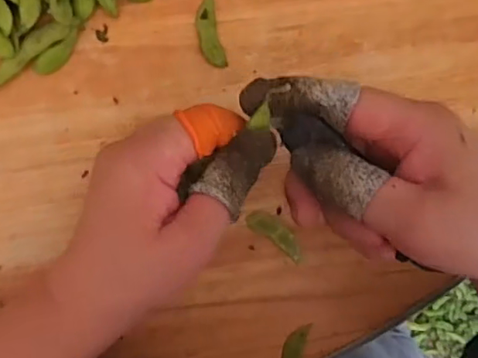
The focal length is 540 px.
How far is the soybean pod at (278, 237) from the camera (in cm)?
32.6
